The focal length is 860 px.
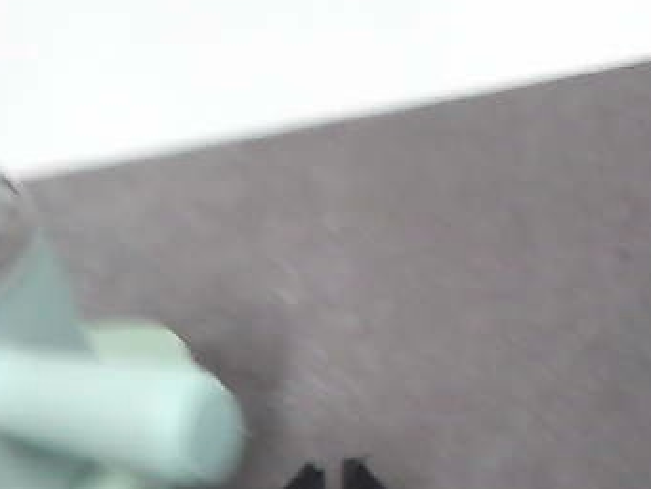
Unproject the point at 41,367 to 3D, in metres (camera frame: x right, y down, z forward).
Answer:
(-0.089, 0.039, 0.268)

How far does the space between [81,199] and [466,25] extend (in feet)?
1.13

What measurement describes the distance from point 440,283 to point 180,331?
5.96 inches

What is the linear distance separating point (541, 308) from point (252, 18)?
0.39 metres

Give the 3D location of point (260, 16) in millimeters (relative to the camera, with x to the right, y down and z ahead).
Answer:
(-53, -185, 711)

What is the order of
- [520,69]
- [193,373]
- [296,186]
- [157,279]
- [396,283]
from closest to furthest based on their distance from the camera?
1. [193,373]
2. [396,283]
3. [157,279]
4. [296,186]
5. [520,69]

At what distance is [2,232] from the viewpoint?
306 millimetres

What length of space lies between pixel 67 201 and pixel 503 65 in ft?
1.23

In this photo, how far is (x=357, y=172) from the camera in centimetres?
63.3

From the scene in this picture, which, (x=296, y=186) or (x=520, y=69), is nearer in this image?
(x=296, y=186)

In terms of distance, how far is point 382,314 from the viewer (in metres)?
0.46

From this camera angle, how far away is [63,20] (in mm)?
732

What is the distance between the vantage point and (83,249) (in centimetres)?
63.0

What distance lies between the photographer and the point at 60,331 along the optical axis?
303mm

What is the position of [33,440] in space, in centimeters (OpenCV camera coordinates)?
(-9.0, 6.1, 26.5)

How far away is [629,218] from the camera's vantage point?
0.49 metres

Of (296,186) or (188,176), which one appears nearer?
(296,186)

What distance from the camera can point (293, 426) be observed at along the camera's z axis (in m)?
0.40

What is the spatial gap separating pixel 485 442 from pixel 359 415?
6.2 centimetres

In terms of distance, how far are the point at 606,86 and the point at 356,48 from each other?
20.0 centimetres

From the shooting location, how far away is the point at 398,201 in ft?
1.90

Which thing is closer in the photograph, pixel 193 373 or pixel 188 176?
pixel 193 373

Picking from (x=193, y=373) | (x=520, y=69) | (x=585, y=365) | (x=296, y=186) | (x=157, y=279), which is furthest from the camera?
(x=520, y=69)
